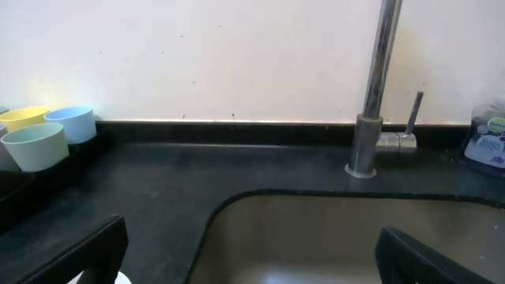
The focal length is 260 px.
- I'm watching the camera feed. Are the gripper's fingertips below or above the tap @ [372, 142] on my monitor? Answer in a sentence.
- In the image, the gripper's fingertips are below the tap @ [372, 142].
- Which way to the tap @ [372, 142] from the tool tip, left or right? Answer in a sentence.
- In this image, the tap @ [372, 142] sits on the gripper's right.
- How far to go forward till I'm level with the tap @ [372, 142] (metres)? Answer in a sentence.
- Moving straight along its axis, the tool tip reaches the level of the tap @ [372, 142] after 0.27 metres.
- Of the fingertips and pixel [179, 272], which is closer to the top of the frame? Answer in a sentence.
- The fingertips are closer to the top edge than pixel [179, 272].
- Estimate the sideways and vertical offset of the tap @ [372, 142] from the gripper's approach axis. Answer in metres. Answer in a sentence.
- In the gripper's own frame, pointing the fingers straight at the tap @ [372, 142] calls for a shift of 0.17 metres to the right and 0.10 metres down.
